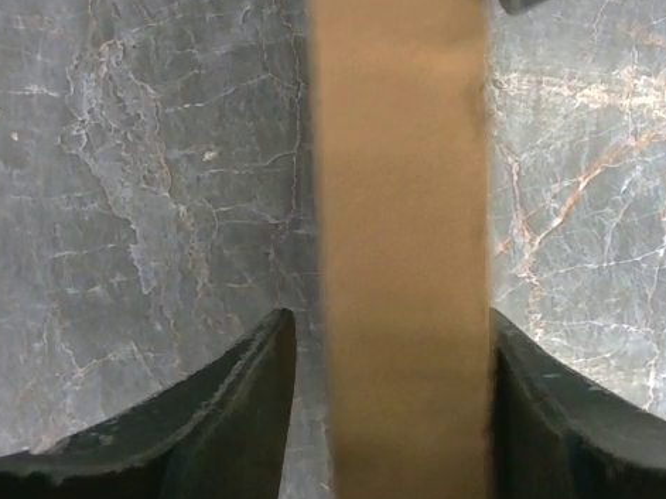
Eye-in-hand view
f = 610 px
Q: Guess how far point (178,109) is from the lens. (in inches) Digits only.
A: 9.4
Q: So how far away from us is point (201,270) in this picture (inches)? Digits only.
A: 9.7
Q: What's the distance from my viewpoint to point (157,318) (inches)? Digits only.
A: 9.9
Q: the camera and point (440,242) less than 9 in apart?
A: yes
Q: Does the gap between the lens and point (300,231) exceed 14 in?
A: no
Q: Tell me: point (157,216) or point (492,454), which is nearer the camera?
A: point (492,454)
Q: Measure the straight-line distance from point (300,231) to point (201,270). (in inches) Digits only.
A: 1.7
